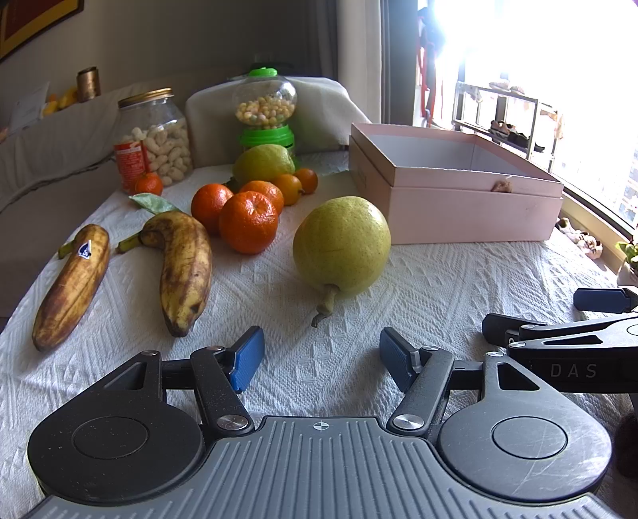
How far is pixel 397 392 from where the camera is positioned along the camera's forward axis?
13.8 centimetres

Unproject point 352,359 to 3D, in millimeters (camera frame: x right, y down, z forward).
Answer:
(18, 52, 155)

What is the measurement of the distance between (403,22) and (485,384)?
1.105 meters

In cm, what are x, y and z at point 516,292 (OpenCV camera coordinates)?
(15.3, 2.3, 19.5)

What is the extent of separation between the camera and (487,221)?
0.783ft

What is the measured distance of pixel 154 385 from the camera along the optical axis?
69 millimetres

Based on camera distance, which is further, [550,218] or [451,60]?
[451,60]

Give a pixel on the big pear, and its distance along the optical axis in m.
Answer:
[341,246], 0.164 m

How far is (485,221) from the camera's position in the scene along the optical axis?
0.783 feet

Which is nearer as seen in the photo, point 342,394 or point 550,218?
point 342,394

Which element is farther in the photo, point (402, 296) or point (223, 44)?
point (223, 44)

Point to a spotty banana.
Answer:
(185, 265)

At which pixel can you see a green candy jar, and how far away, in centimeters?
(265, 107), 34.8 centimeters

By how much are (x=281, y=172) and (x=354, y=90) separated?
0.373 m

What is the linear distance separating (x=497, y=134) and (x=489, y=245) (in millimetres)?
2048

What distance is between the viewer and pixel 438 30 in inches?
42.57

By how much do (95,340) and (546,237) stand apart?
41.8 centimetres

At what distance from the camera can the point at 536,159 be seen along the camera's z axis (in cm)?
155.8

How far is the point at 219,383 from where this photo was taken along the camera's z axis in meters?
0.077

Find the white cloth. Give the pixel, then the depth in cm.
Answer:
(419, 287), 20.4 cm

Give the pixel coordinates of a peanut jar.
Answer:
(154, 137)

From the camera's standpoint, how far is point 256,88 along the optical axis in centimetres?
33.6
